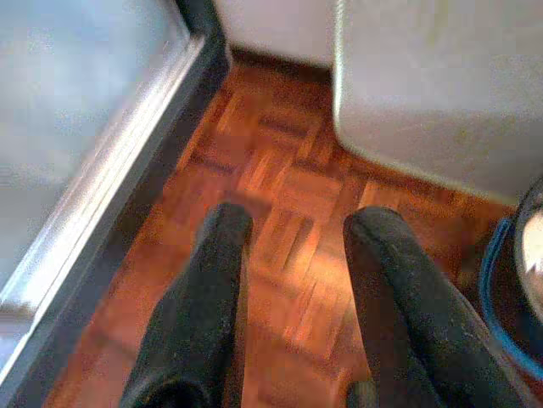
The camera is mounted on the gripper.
Find the depth of the point at [165, 113].
0.764m

Find the depth of the point at [330, 138].
0.786m

Find the depth of the point at [492, 49].
0.407m

Find the depth of the point at [34, 393].
0.655m

Find the depth of the point at [360, 139].
0.705m

Find the depth of the point at [371, 217].
0.091m

